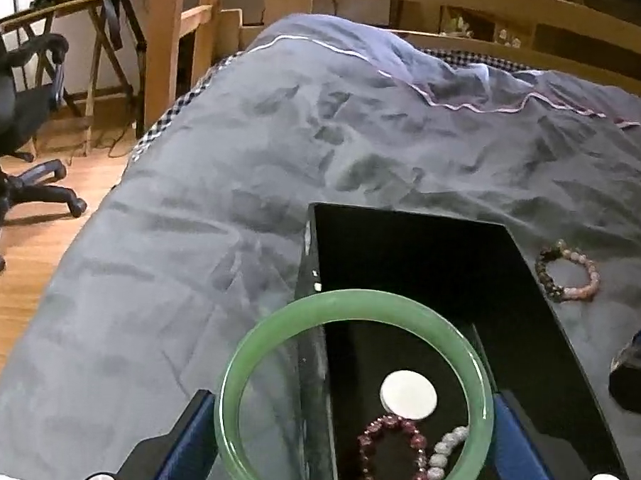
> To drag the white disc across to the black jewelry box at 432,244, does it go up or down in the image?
Up.
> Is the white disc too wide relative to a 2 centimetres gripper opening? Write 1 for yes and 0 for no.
1
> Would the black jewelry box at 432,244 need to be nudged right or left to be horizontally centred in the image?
Left.
